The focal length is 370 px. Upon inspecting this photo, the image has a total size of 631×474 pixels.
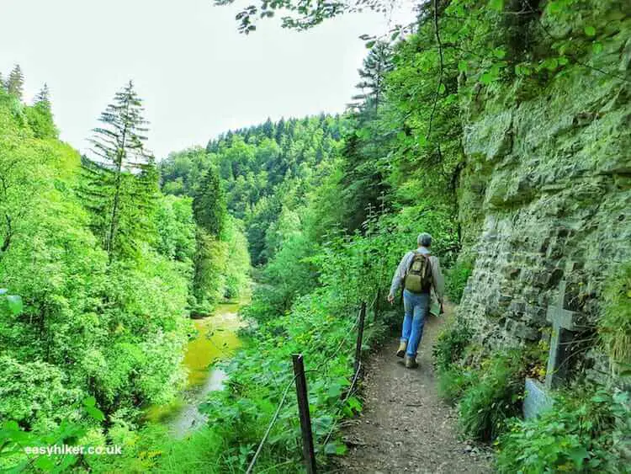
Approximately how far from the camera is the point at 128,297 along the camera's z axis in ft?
51.2

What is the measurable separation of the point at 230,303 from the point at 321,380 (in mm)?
38445

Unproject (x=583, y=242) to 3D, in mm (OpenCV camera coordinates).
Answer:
(2624, 58, 3623)

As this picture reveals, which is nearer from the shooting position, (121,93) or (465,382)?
(465,382)

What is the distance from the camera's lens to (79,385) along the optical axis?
12820 millimetres

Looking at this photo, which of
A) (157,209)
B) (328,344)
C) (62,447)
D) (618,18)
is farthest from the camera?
(157,209)

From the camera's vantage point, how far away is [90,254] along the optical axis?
14.8 m

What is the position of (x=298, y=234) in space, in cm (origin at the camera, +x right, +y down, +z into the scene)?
(-147, -22, 3161)

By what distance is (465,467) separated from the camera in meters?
3.21

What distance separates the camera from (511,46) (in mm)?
4762

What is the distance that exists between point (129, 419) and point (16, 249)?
8.07m

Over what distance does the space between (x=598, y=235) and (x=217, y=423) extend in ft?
12.6

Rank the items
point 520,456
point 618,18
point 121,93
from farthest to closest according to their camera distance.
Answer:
point 121,93 → point 618,18 → point 520,456

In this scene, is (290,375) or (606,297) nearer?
(606,297)

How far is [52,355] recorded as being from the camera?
12.8 m

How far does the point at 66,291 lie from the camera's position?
13570 mm

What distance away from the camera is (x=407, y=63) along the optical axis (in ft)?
21.4

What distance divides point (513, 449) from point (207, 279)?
31629mm

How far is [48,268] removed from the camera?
12406 mm

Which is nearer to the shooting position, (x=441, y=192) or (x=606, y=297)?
(x=606, y=297)

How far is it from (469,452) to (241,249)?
4588 cm

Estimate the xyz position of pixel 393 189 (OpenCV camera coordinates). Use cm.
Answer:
(325, -196, 1543)

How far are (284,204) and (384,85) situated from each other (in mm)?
59191
